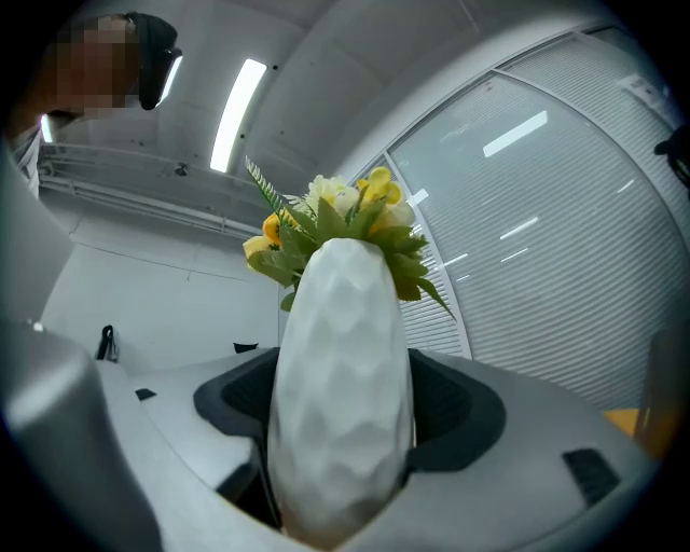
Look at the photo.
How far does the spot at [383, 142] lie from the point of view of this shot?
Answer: 113.0 cm
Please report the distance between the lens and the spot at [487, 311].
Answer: 49.8 cm
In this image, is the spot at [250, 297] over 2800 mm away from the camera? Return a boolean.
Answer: False
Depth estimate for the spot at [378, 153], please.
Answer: 113.5 cm
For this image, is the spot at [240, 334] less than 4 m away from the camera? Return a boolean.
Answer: True
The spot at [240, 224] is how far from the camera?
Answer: 205.0 cm
